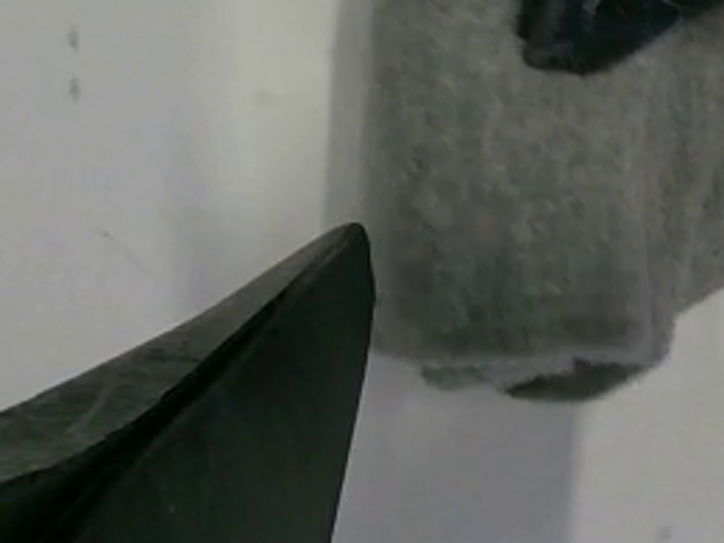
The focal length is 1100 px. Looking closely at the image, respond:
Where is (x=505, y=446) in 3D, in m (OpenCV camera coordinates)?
(0.027, 0.032, 0.209)

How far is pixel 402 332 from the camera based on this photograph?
0.170 m

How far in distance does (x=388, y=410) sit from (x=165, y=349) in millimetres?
99

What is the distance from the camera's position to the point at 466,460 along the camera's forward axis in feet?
0.687

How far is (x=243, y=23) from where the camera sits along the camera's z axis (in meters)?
0.175

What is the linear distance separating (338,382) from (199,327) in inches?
1.10

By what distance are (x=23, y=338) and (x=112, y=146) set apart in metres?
0.035

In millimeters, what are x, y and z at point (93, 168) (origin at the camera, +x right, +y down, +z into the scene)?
(-41, -17, 182)

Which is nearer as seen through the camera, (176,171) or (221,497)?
(221,497)

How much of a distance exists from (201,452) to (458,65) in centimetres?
7.9

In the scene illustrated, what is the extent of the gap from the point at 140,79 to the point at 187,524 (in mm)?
100

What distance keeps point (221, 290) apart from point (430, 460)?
50 millimetres

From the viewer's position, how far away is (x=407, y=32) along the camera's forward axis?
156mm

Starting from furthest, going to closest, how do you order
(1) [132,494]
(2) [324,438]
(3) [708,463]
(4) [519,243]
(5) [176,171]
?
(3) [708,463]
(5) [176,171]
(4) [519,243]
(2) [324,438]
(1) [132,494]

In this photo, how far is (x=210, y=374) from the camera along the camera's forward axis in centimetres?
10.1

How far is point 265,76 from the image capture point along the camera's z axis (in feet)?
0.584

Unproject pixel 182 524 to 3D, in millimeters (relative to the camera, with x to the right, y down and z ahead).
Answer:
(-13, 19, 92)

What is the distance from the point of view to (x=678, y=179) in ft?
0.588

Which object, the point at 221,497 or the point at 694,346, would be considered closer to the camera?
the point at 221,497

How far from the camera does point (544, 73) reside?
157mm

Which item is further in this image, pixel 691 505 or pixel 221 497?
pixel 691 505

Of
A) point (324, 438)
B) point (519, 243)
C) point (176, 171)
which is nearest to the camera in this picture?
point (324, 438)

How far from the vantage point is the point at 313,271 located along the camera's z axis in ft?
0.428
